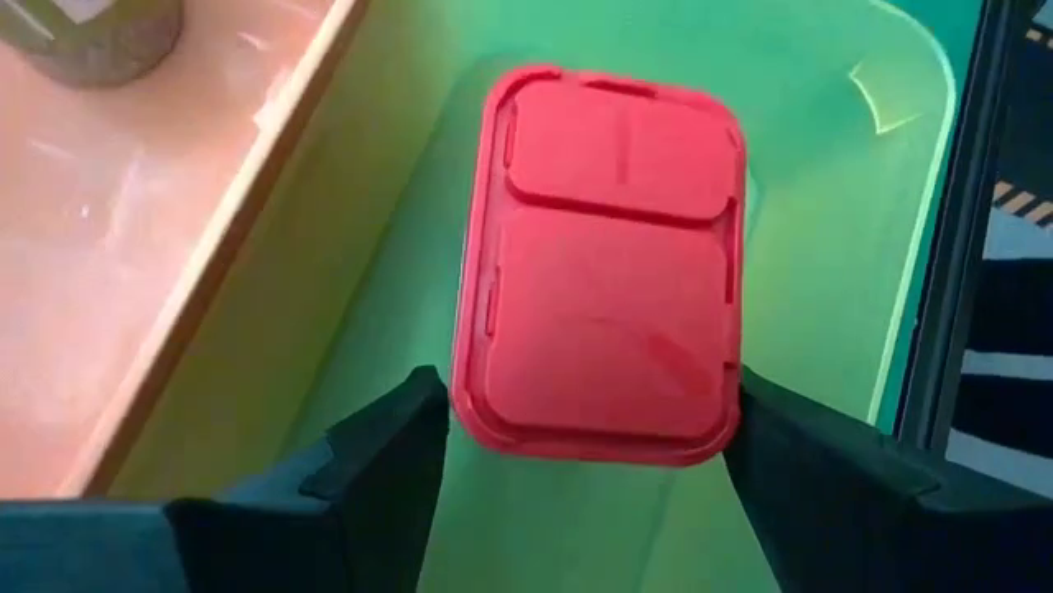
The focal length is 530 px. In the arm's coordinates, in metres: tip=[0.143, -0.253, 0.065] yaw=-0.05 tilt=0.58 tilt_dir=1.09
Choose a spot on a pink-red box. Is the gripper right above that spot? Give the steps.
Pink-red box: at (601, 266)
Where the gripper would land: (580, 395)
Offset right in the picture ≈ -0.006 m, ignoring height (the point only appears right of the landing spot because of the viewpoint)
Offset up in the picture ≈ 0.021 m
Picture right, in the arm's axes = (cos(yaw), sin(yaw)) = (cos(-0.05), sin(-0.05)) = (0.999, -0.050)
Picture up, in the arm's axes = (-sin(yaw), cos(yaw)) = (0.050, 0.999)
Move = offset right * picture right + offset up * picture up = -0.006 * (0.999, -0.050) + 0.021 * (0.050, 0.999) = (-0.005, 0.021) m
Target = tip + move = (0.143, -0.253) + (-0.005, 0.021) = (0.138, -0.232) m
Length of the move = sqrt((-0.005)^2 + 0.021^2) = 0.022 m
Lined up (within 0.02 m)? 0.022 >= 0.02, so no
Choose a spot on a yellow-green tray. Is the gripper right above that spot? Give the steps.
Yellow-green tray: at (839, 183)
Where the gripper would land: (580, 395)
Offset right in the picture ≈ 0.083 m
Offset up in the picture ≈ 0.059 m
Picture right, in the arm's axes = (cos(yaw), sin(yaw)) = (cos(-0.05), sin(-0.05)) = (0.999, -0.050)
Picture up, in the arm's axes = (-sin(yaw), cos(yaw)) = (0.050, 0.999)
Move = offset right * picture right + offset up * picture up = 0.083 * (0.999, -0.050) + 0.059 * (0.050, 0.999) = (0.086, 0.055) m
Target = tip + move = (0.143, -0.253) + (0.086, 0.055) = (0.229, -0.198) m
Length of the move = sqrt(0.086^2 + 0.055^2) = 0.102 m
Lined up (within 0.02 m)? 0.102 >= 0.02, so no
